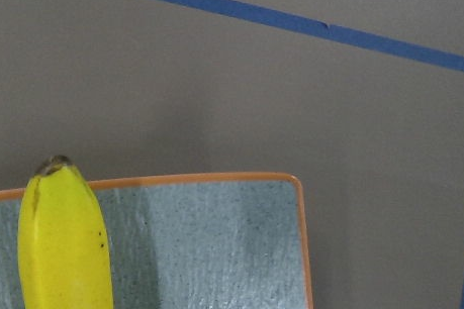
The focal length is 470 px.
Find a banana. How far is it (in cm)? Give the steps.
Pixel: (64, 255)
Edge pixels: (24, 302), (111, 290)
Size in the image = sqrt((111 - 24)^2 + (302 - 290)^2) = 88 px
True size: about 3.6 cm
Distance = focal length * true size / size in the image = 470 * 3.6 / 88 = 19.2 cm
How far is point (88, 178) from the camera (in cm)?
27.2
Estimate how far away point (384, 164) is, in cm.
30.8
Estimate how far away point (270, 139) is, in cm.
29.2
